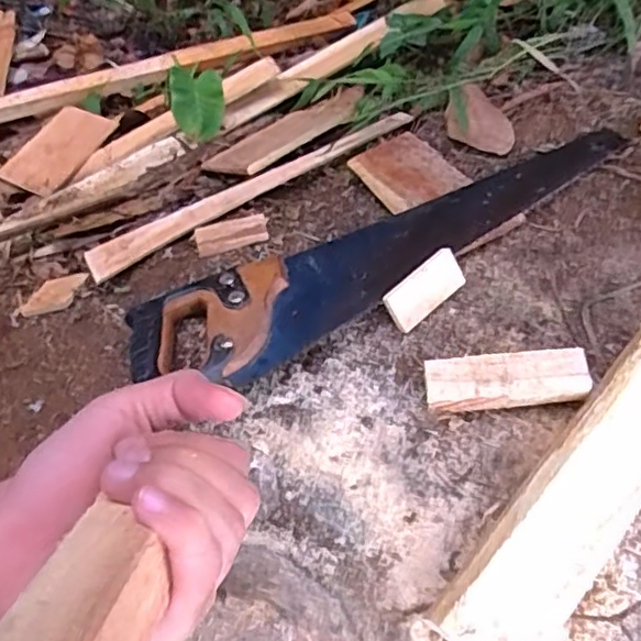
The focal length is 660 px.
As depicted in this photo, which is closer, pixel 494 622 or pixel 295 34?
pixel 494 622

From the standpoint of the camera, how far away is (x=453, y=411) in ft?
1.663

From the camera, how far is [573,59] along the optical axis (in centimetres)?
74.8

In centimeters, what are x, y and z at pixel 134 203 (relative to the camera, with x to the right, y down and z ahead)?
(-23.5, -14.7, 84.0)

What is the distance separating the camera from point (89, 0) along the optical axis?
4.070 ft

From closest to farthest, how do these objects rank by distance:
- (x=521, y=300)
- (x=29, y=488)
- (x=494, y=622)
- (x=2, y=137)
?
(x=29, y=488) < (x=494, y=622) < (x=521, y=300) < (x=2, y=137)

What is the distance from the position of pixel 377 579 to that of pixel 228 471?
0.251m

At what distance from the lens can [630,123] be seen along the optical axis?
0.671 metres

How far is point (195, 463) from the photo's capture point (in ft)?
0.804

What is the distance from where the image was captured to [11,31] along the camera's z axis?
1.109 meters

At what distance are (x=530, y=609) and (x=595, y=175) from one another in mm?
410

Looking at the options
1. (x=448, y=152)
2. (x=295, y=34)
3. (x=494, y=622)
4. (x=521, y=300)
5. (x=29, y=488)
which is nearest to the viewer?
(x=29, y=488)

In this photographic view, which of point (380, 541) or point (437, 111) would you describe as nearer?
point (380, 541)

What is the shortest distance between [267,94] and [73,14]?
1.772 feet

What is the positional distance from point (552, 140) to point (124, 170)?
21.46 inches

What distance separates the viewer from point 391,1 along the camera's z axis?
117.2cm

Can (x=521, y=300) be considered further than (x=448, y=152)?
No

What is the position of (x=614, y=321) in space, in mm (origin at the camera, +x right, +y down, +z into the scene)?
(242, 1, 549)

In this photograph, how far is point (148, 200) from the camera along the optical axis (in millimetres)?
837

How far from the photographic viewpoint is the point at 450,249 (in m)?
0.569

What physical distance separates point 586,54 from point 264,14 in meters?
0.647

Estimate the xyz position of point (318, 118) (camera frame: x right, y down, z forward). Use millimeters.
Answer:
(-3, -265, 872)

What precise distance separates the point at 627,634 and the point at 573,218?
0.351 metres
